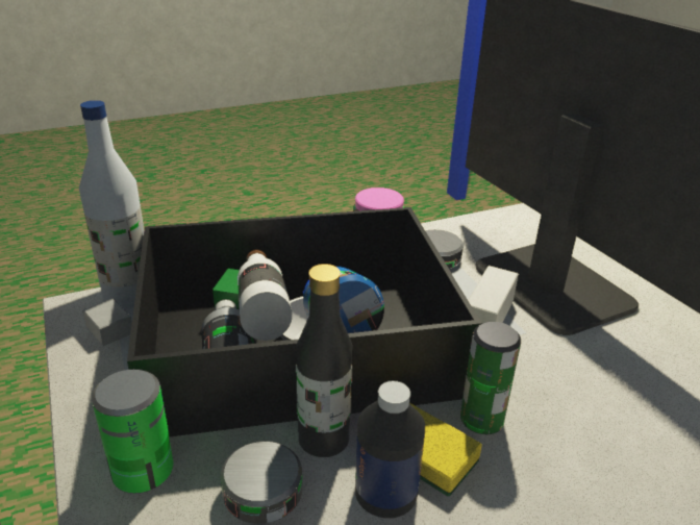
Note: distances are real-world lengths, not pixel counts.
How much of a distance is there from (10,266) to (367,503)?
81.59 inches

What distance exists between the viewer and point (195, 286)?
3.275ft

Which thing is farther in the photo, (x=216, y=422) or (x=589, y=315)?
(x=589, y=315)

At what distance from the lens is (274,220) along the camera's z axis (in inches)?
37.99

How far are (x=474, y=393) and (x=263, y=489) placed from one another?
25.9cm

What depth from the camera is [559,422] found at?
79.3cm

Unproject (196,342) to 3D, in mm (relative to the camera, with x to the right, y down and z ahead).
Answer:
(-214, 111, 900)

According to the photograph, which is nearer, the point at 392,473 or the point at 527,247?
the point at 392,473

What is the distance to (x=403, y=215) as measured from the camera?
3.299 ft

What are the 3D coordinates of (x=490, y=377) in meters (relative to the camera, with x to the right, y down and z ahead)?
(0.156, 0.128, 0.721)

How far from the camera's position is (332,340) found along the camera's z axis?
660 millimetres

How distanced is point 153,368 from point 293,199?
7.087 ft

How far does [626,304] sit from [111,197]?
0.767 m

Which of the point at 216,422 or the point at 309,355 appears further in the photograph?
the point at 216,422

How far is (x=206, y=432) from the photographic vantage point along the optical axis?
76.3 centimetres

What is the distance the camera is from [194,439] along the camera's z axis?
29.72 inches

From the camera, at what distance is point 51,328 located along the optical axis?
3.024 feet
